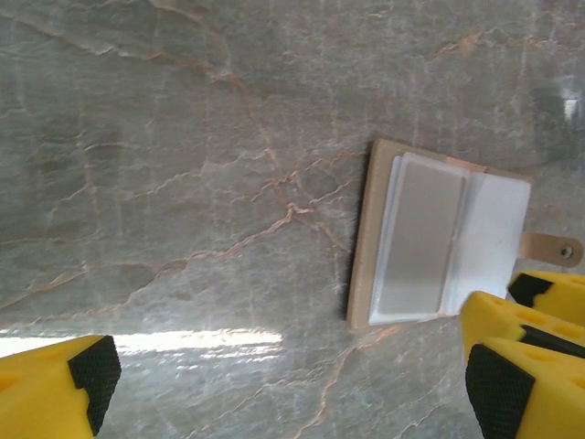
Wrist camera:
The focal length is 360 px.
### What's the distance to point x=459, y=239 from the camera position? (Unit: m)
Around 0.23 m.

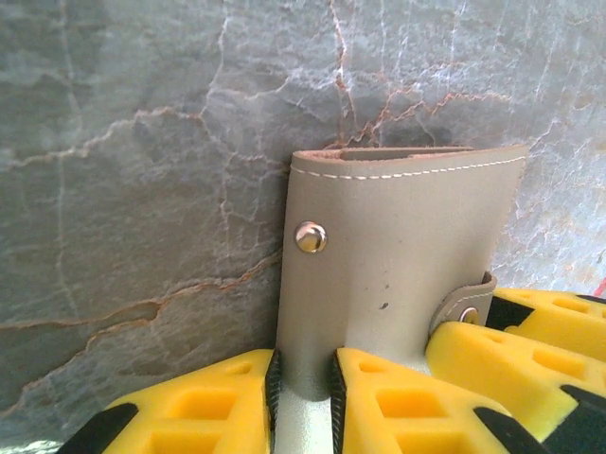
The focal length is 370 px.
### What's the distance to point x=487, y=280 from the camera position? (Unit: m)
Around 0.12 m.

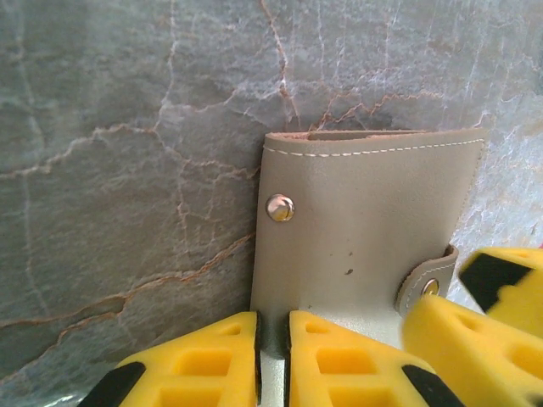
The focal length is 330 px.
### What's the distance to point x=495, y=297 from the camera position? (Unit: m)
Around 0.12 m.

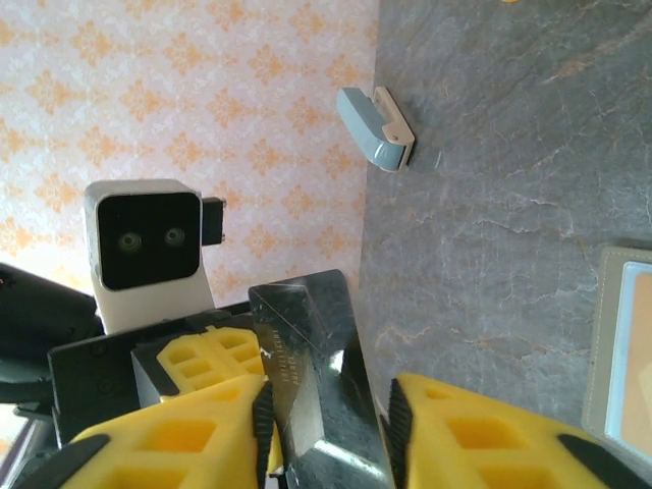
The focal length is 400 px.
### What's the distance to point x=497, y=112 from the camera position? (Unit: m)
Around 0.31 m.

